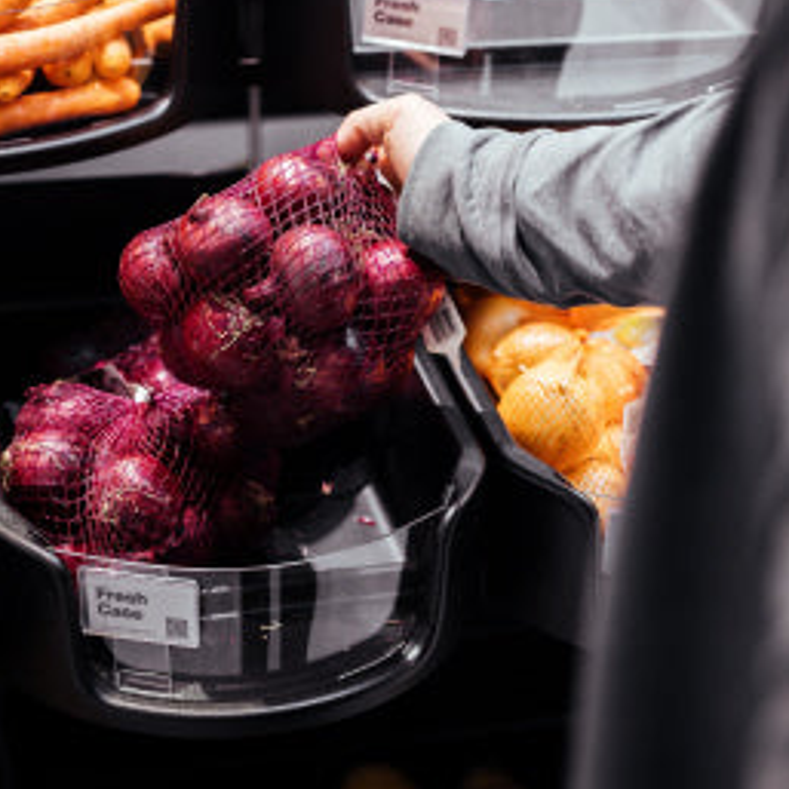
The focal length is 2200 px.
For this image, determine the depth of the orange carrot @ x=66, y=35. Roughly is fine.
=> 5 feet
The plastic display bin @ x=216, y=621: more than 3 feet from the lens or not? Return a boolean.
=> True
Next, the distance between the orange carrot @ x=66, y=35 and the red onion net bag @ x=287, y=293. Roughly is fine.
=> 1 foot
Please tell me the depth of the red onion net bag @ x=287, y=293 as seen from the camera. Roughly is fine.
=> 5 feet
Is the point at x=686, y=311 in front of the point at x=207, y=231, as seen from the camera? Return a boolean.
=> True
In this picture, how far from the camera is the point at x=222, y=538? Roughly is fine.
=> 5 feet
